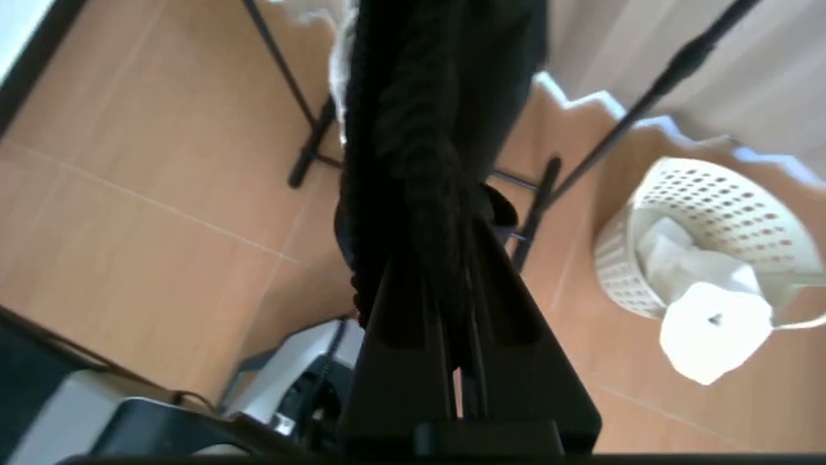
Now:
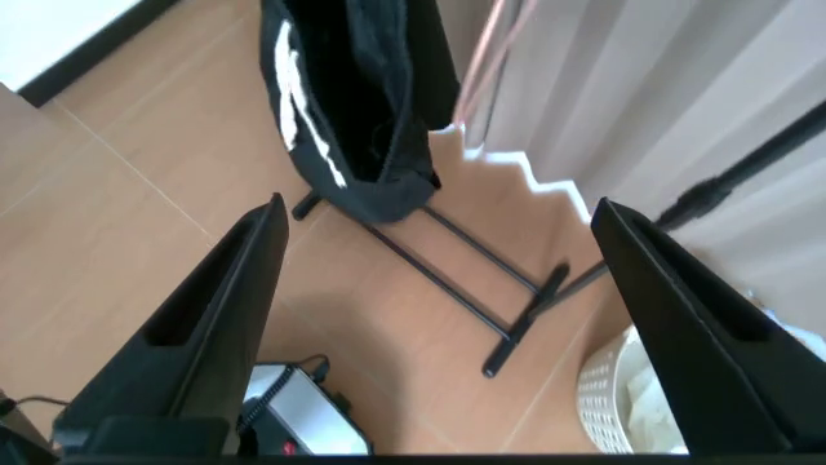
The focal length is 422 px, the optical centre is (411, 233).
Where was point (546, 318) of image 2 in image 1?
[553, 211]
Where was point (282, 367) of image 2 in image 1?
[334, 322]
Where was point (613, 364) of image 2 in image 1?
[625, 231]
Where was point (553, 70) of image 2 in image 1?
out of view
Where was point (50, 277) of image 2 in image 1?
[81, 311]
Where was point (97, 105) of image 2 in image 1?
[51, 133]
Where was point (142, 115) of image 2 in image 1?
[102, 130]
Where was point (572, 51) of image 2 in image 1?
out of view
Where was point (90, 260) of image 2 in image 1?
[112, 284]
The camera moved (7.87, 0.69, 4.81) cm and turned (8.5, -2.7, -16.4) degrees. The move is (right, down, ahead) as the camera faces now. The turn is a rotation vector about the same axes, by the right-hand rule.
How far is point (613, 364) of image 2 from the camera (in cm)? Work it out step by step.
Match in image 1: (625, 231)
Lens distortion: small
Without the rotation = (625, 231) rotated by (-8.5, 2.7, 16.4) degrees = (638, 361)
Parallax in x = 638 - 613 = 25 px
Pixels from centre = 638 - 411 = 227 px
Depth = (focal length * move right - pixels from centre * move ahead) / parallax = (422 * 7.87 - 227 * 4.81) / 25 = (3321.14 - 1091.87) / 25 = 2229.27 / 25 = 89.2 cm
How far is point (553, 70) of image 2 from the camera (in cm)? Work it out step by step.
Match in image 1: out of view, so can't triangulate
Estimated depth: about 103.3 cm
